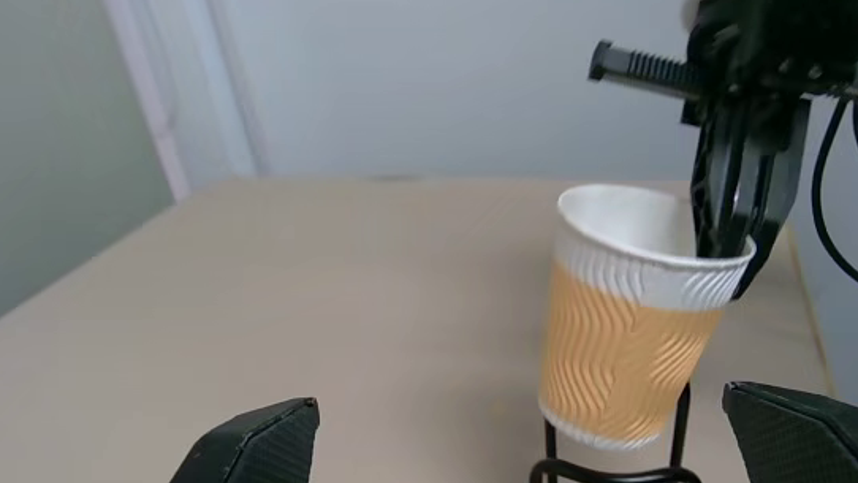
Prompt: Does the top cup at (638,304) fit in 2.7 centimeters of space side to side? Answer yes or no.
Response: no

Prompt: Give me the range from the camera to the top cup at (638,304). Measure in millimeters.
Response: I'd say 223 millimeters.

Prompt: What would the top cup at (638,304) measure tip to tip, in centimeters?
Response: 11.1 centimeters end to end.

